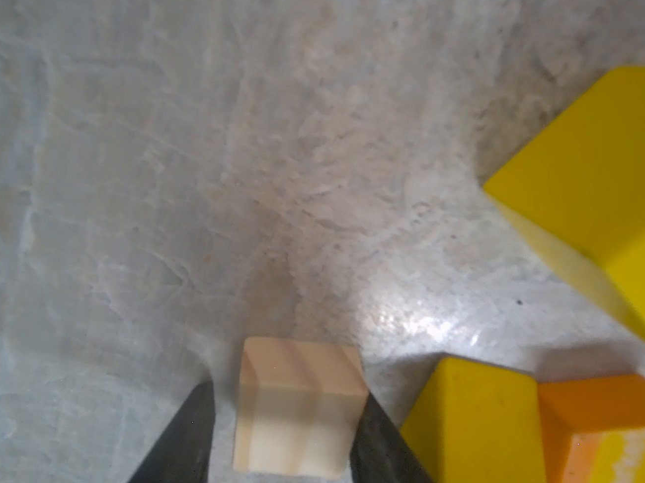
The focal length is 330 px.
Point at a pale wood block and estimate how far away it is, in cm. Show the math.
Position in the image: (302, 389)
Edges: (238, 403), (361, 413)
Apparent size = sqrt((361 - 238)**2 + (413 - 403)**2) = 123 px
Real size ~ 2.9 cm
Depth = focal length * real size / apparent size = 330 * 2.9 / 123 = 7.8 cm
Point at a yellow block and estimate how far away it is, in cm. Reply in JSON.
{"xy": [469, 430], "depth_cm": 8.5}
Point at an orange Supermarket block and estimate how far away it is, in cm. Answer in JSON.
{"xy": [615, 430], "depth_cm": 8.1}
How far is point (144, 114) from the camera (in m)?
0.07
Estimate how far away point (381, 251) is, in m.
0.08
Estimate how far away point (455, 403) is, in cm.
8.6
